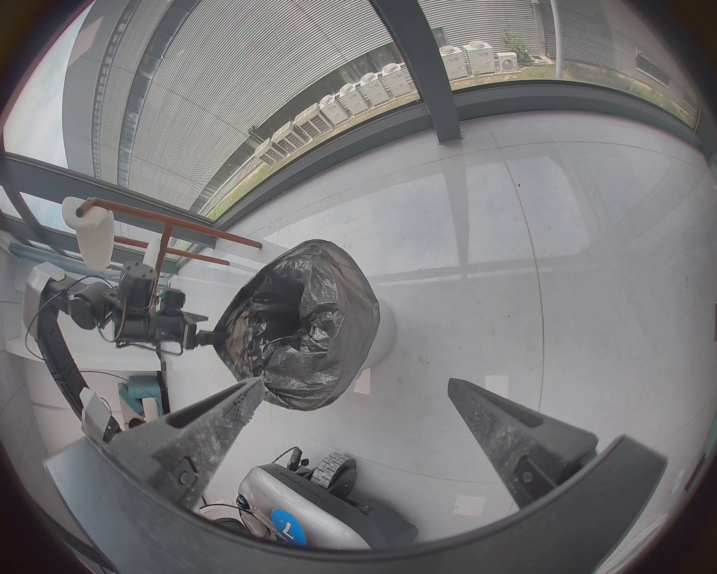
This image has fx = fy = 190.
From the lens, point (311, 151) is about 25in away.
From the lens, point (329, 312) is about 9in away.
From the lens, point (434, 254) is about 16in away.
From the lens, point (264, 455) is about 24in away.
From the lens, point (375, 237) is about 20in away.
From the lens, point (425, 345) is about 16in away.
